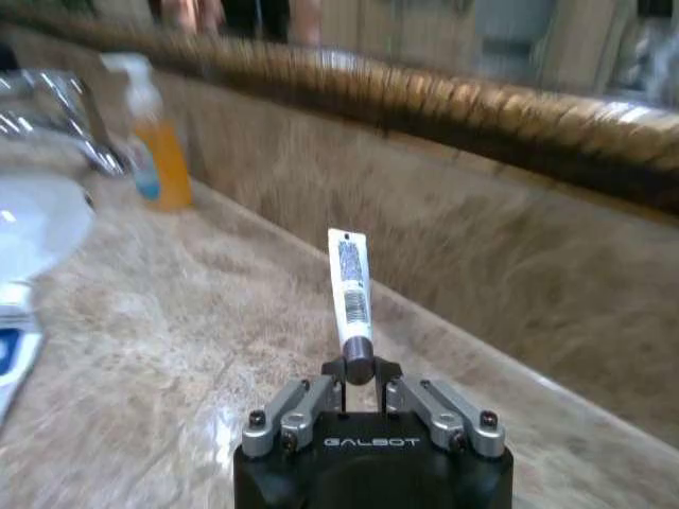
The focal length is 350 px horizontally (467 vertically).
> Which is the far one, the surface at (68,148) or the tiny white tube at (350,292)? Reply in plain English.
Seen from the camera, of the surface at (68,148) and the tiny white tube at (350,292) the further one is the surface at (68,148).
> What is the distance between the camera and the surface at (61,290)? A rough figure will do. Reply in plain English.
In camera coordinates, the surface at (61,290) has a depth of 39 centimetres.
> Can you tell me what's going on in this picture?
A black robotic gripper holds a small white tube with a dark cap over a marble-look bathroom counter, with a sink, a faucet and a pump bottle of orange liquid to the left.
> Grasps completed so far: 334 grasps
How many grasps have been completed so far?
So far, 334 grasps have been completed.
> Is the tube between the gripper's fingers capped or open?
The tube is capped.
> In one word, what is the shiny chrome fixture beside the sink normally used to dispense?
Water
